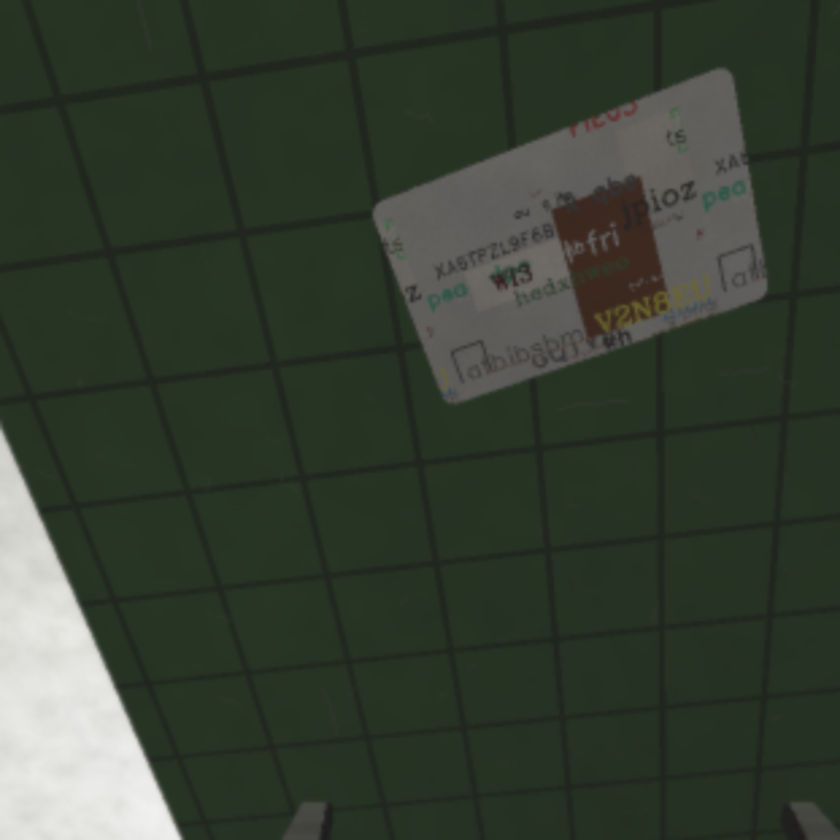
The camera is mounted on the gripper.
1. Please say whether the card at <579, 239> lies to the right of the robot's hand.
Yes.
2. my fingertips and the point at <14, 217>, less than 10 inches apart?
Yes.
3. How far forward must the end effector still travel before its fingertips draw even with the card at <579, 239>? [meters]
0.112
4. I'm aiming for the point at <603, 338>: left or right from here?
right
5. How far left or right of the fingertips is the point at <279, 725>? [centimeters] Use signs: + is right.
-7.4
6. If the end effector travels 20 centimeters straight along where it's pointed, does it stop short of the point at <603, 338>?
No.
